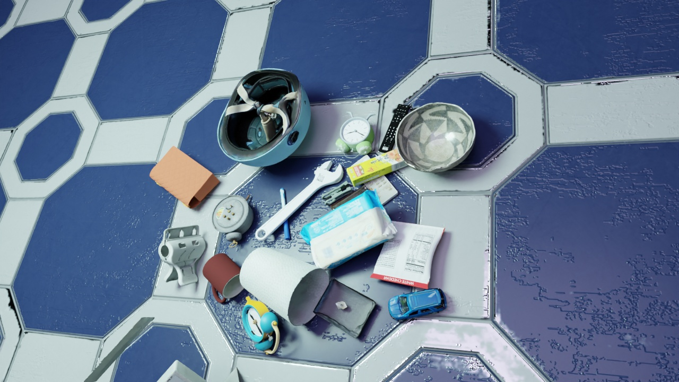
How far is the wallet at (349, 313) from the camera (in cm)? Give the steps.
Opposite edges: (322, 295), (367, 321)
Actual size across the view ≈ 11.0 cm
Size in the image = √((367 - 322)² + (321 - 295)²) = 52 px
Focal length ≈ 490 px
Depth = focal length × actual size / size in the image = 490 × 11.0 / 52 = 103.7 cm
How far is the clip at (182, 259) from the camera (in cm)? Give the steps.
Opposite edges: (182, 227), (182, 285)
Actual size across the view ≈ 14.5 cm
Size in the image = 285 - 227 = 58 px
Depth = focal length × actual size / size in the image = 490 × 14.5 / 58 = 122.5 cm
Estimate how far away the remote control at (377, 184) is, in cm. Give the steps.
Opposite edges: (358, 160), (391, 200)
Actual size across the view ≈ 12.4 cm
Size in the image = √((391 - 358)² + (200 - 160)²) = 52 px
Depth = focal length × actual size / size in the image = 490 × 12.4 / 52 = 116.8 cm
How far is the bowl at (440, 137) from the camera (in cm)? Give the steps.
Opposite edges: (395, 136), (475, 136)
Actual size across the view ≈ 18.3 cm
Size in the image = 475 - 395 = 80 px
Depth = focal length × actual size / size in the image = 490 × 18.3 / 80 = 112.1 cm
